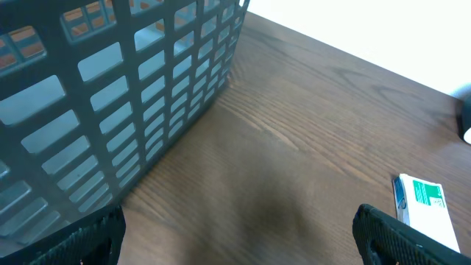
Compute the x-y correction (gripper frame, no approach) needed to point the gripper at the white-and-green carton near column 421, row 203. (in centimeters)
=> 23.1 centimeters right / 13.8 centimeters down
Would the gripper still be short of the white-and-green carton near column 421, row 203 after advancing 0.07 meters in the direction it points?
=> Yes
